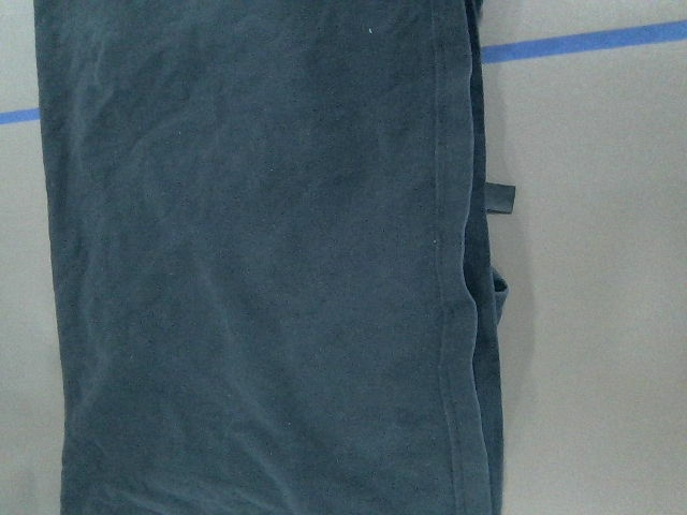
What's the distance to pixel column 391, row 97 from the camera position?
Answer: Roughly 0.306 meters from the viewpoint.
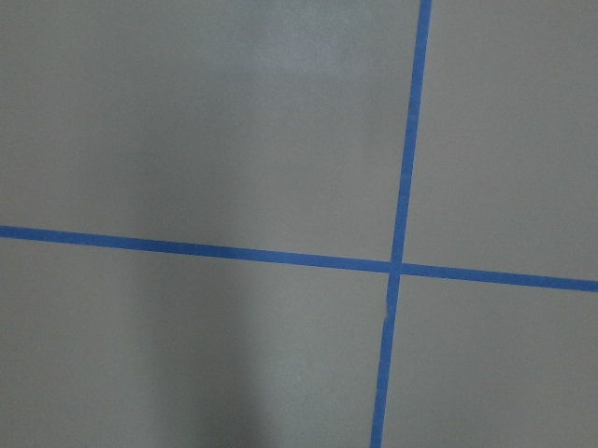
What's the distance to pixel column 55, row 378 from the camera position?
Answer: Roughly 0.370 meters from the viewpoint.
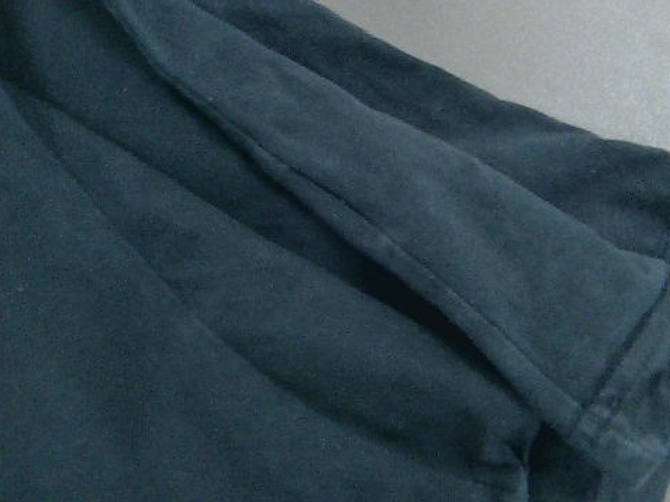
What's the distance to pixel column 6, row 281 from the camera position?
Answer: Roughly 0.200 meters from the viewpoint.
